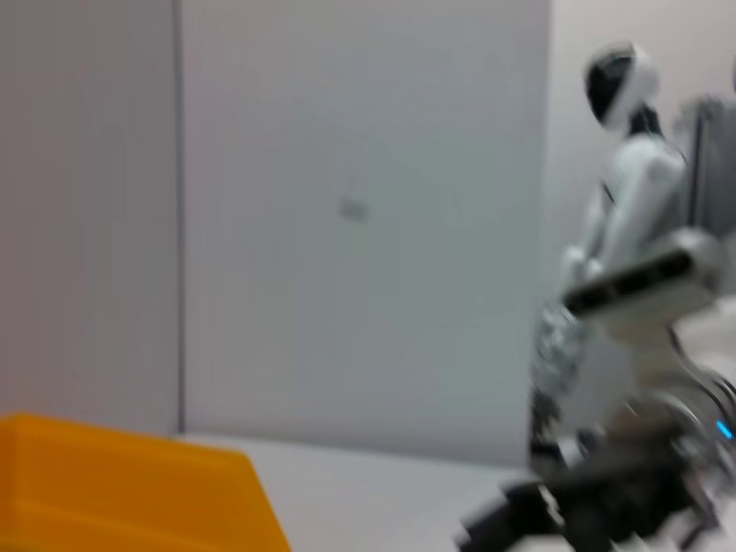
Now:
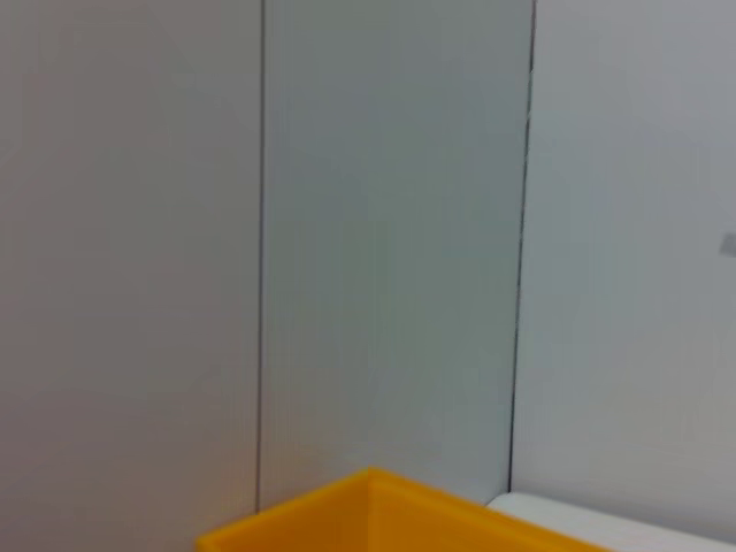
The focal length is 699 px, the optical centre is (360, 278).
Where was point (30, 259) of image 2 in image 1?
out of view
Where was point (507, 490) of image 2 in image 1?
[180, 430]
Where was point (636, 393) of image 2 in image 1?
[282, 336]
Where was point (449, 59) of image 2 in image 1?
[89, 31]
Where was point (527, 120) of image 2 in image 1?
[182, 94]
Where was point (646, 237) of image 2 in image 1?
[286, 204]
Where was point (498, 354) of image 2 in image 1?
[161, 310]
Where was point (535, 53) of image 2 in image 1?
[186, 33]
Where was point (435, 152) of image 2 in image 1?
[78, 118]
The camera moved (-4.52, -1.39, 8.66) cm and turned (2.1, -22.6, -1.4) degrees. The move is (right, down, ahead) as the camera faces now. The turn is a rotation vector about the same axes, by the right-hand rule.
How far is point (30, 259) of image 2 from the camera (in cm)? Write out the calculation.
Match in image 1: out of view, so can't triangulate
Depth by eye ≈ 27.9 cm
